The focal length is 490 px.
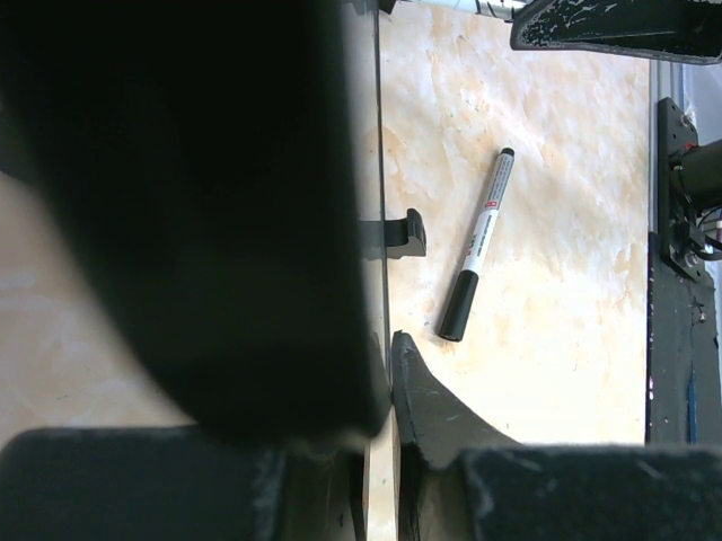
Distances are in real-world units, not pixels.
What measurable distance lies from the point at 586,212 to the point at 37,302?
1.153ft

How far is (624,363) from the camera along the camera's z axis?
35.4 cm

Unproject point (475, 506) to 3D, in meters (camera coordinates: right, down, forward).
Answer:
(0.007, 0.015, 0.030)

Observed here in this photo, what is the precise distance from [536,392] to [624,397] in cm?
10.3

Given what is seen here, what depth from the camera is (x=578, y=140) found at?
38.5 centimetres

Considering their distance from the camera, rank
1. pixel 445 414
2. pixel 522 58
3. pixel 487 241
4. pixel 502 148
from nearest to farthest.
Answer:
pixel 445 414
pixel 487 241
pixel 502 148
pixel 522 58

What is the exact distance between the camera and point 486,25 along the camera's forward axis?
344 mm

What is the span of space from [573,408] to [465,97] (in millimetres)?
212

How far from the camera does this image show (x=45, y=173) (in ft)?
0.547

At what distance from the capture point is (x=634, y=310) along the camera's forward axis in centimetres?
38.0

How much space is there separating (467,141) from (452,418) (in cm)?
24.9

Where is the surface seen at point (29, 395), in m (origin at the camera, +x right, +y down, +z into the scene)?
(-0.102, 0.038, 0.152)

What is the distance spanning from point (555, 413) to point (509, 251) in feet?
0.340

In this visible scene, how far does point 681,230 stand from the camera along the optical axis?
438mm

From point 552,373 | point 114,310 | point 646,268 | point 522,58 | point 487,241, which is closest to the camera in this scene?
point 114,310

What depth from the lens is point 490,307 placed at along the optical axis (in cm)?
28.2

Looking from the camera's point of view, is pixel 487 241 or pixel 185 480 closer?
pixel 185 480

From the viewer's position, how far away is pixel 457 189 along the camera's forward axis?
0.288 metres

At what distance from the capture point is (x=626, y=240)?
0.397 m

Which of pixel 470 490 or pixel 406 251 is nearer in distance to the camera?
pixel 470 490

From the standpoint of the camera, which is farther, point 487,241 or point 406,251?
point 487,241

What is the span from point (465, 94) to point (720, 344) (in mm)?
365

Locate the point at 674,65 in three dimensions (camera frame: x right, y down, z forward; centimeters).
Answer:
(36.0, -23.6, 54.2)
